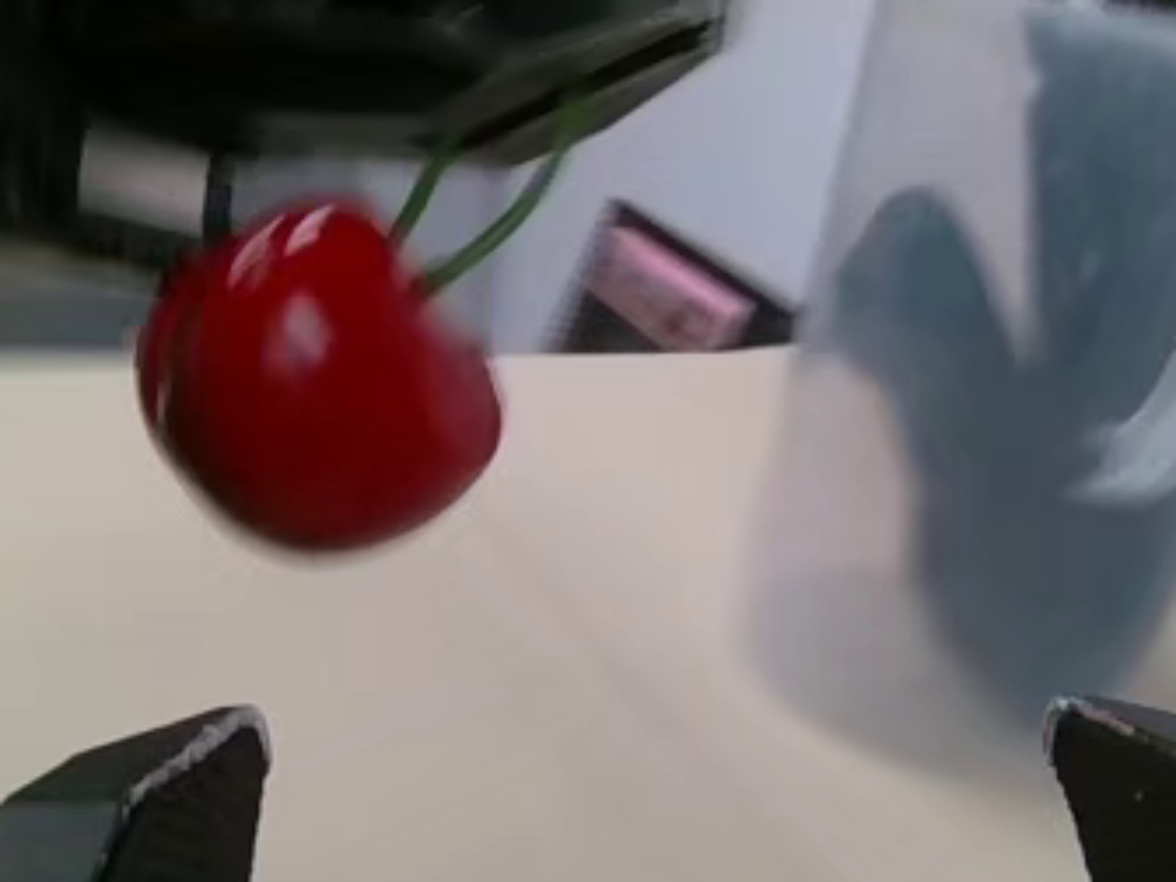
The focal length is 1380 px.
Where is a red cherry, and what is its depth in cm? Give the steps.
Pixel: (323, 379)
Endpoints: (210, 245), (412, 526)
Span in pixels = √((412 - 210)² + (526 - 245)²) = 346 px
True span ≈ 3.3 cm
Depth = focal length × true span / span in pixels = 1380 × 3.3 / 346 = 13.2 cm
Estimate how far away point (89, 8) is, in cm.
14.3
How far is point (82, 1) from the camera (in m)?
0.144
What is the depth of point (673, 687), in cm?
51.2
